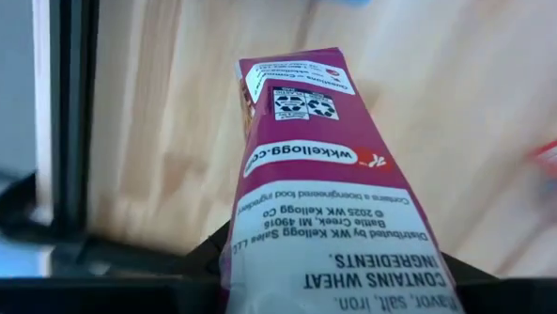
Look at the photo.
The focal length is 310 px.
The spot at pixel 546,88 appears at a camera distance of 23.1 cm.
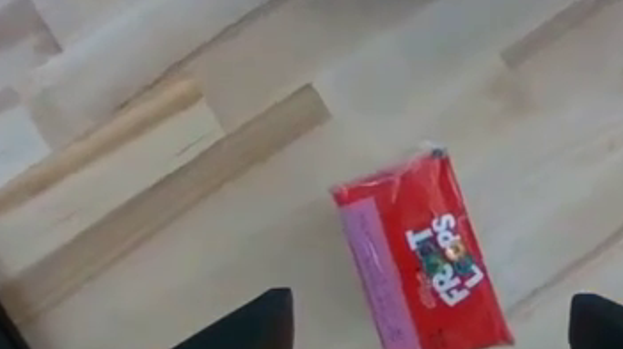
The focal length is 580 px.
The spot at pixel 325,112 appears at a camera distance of 31.3 cm.
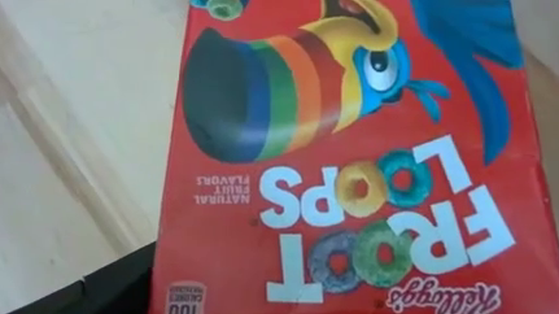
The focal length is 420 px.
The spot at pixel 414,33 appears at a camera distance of 8.4 cm.
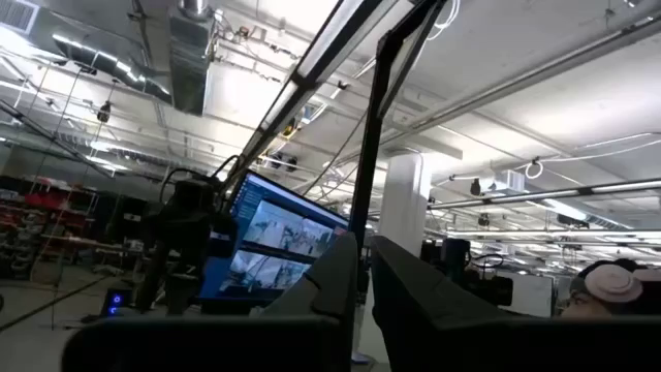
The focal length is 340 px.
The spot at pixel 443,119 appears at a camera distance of 202.0 cm.
